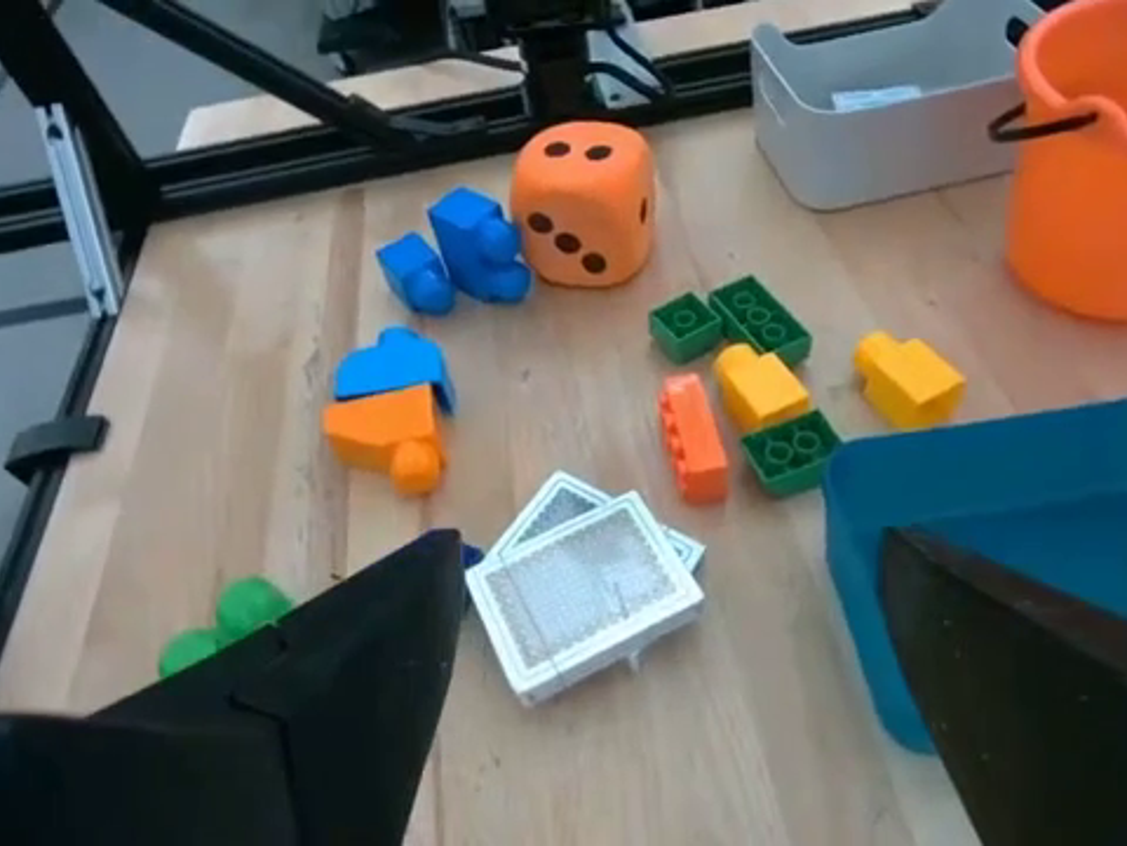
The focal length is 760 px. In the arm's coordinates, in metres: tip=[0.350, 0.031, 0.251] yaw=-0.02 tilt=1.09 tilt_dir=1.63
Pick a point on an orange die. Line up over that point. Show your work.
Orange die: at (583, 168)
Spot straight below the gripper: below the image
Gap right in the image ~ -0.040 m
Gap up in the image ~ 0.368 m
Image right, in the arm's axes = (cos(yaw), sin(yaw)) = (cos(-0.02), sin(-0.02)) = (1.000, -0.020)
Image up, in the arm's axes = (-sin(yaw), cos(yaw)) = (0.020, 1.000)
Move = gap right * image right + gap up * image up = -0.040 * (1.000, -0.020) + 0.368 * (0.020, 1.000) = (-0.033, 0.369) m
Target = tip + move = (0.350, 0.031) + (-0.033, 0.369) = (0.317, 0.400) m
Length of the move = sqrt((-0.033)**2 + 0.369**2) = 0.370 m
Lined up before moving (within 0.02 m)? 0.370 >= 0.02, so no
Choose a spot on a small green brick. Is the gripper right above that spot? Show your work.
Small green brick: at (761, 325)
Spot straight below the gripper: below the image
Gap right in the image ~ 0.055 m
Gap up in the image ~ 0.282 m
Image right, in the arm's axes = (cos(yaw), sin(yaw)) = (cos(-0.02), sin(-0.02)) = (1.000, -0.020)
Image up, in the arm's axes = (-sin(yaw), cos(yaw)) = (0.020, 1.000)
Move = gap right * image right + gap up * image up = 0.055 * (1.000, -0.020) + 0.282 * (0.020, 1.000) = (0.061, 0.281) m
Target = tip + move = (0.350, 0.031) + (0.061, 0.281) = (0.411, 0.312) m
Length of the move = sqrt(0.061**2 + 0.281**2) = 0.288 m
Lined up (within 0.02 m)? 0.288 >= 0.02, so no
